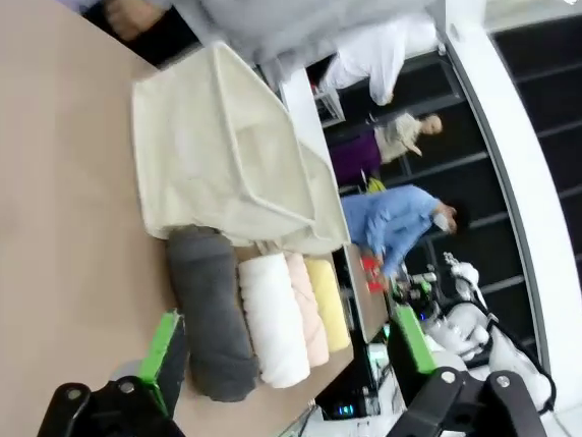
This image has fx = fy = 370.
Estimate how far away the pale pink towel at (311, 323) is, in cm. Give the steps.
Real size ≈ 21.5 cm
Edge pixels: (296, 253), (321, 364)
Size in the image = √((321 - 296)² + (364 - 253)²) = 114 px
Depth = focal length × real size / size in the image = 370 × 21.5 / 114 = 69.8 cm
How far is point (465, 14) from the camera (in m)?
3.548
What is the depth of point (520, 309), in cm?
362.2
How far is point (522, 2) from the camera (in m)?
3.346
